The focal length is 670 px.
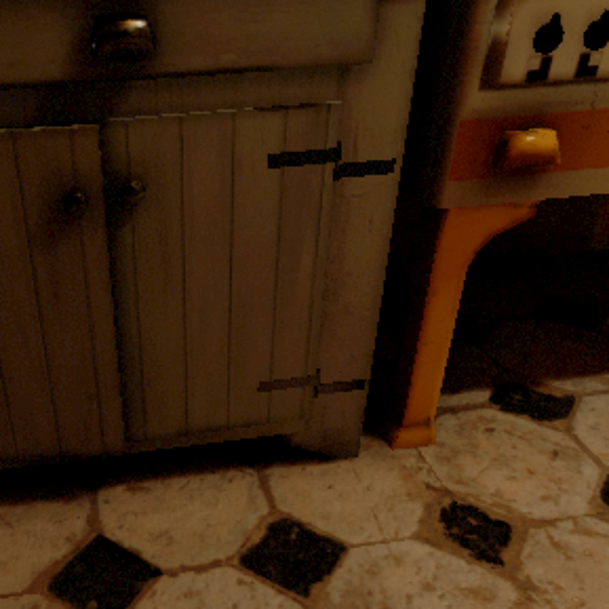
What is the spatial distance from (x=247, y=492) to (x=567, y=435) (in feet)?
1.93

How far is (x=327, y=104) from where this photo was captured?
871 mm

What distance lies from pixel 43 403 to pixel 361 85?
1.99 feet

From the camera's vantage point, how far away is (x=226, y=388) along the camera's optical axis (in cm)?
103

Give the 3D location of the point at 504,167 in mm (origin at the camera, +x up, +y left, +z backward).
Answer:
(183, -254, -1001)

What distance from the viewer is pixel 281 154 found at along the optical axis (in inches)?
34.6

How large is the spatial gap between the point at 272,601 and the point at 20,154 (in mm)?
674

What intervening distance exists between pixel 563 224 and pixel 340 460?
3.52 feet

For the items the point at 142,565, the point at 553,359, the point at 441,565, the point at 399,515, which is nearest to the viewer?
the point at 142,565

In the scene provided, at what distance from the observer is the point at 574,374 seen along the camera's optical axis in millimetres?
1487

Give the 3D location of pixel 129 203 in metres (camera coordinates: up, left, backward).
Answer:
(0.13, 0.22, -0.81)

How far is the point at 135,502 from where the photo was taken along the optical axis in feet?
3.43

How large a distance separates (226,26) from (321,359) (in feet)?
1.67

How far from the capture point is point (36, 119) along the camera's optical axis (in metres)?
0.76

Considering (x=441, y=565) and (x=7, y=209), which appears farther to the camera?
(x=441, y=565)

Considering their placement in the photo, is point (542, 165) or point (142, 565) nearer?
point (142, 565)

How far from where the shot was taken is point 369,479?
3.79 feet

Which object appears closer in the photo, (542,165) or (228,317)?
(228,317)

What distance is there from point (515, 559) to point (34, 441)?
72cm

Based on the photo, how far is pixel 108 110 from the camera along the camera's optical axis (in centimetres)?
78

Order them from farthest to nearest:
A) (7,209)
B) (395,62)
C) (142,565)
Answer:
(142,565), (395,62), (7,209)

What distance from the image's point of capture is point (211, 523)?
1.03 meters

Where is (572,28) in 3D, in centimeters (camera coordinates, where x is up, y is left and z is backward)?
(34, -31, -95)
